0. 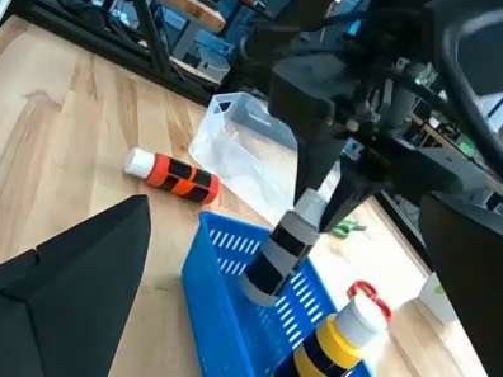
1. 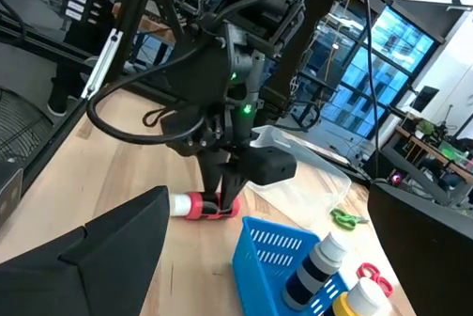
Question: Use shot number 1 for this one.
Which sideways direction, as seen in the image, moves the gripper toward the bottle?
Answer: Right

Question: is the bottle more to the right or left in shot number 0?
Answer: Left

